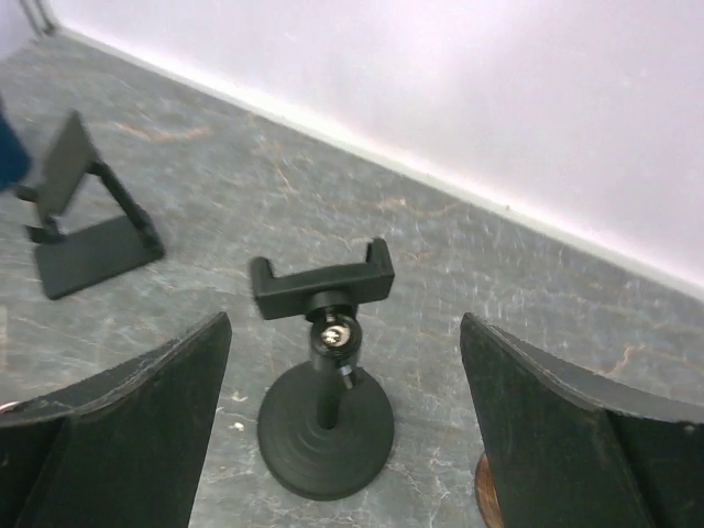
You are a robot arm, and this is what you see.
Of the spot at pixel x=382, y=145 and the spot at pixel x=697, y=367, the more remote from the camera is the spot at pixel x=382, y=145.
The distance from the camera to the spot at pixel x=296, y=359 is 39.1 cm.
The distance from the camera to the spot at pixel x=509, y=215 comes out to 52.1 cm.
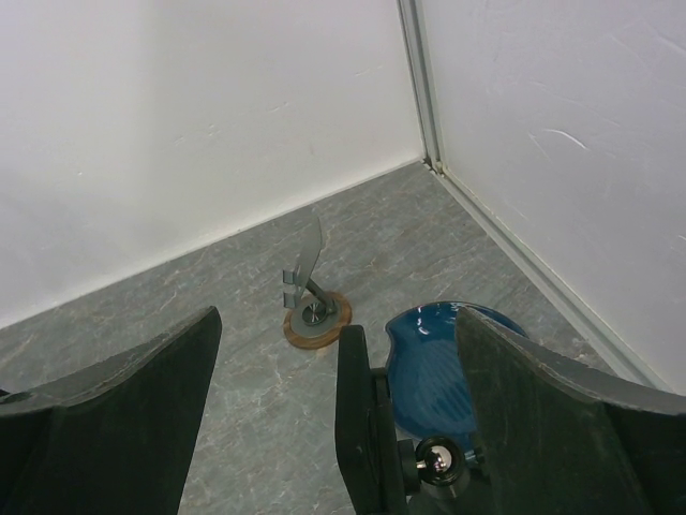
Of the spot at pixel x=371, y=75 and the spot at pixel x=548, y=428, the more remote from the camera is the spot at pixel x=371, y=75.
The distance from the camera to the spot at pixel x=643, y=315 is 40.7 cm.
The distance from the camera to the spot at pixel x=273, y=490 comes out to 41.2 cm.
